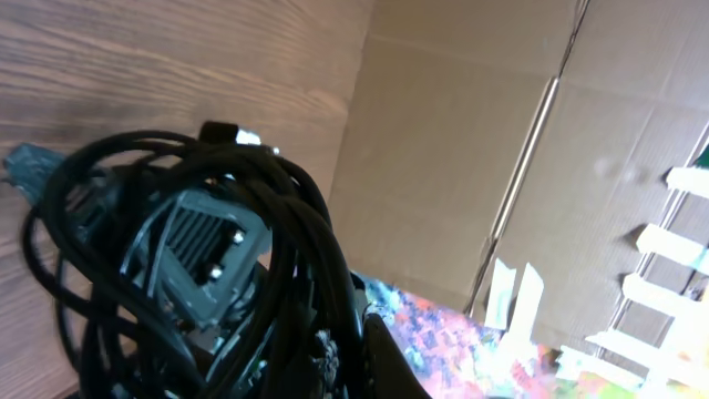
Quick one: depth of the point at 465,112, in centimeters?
83.2 centimeters.

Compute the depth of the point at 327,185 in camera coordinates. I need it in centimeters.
92.9 centimeters.

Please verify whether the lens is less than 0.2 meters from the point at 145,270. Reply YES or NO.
YES.

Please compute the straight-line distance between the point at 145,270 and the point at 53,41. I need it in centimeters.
23.7 centimeters.

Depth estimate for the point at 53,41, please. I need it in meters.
0.270 meters.

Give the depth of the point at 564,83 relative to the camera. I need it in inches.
29.9 inches.

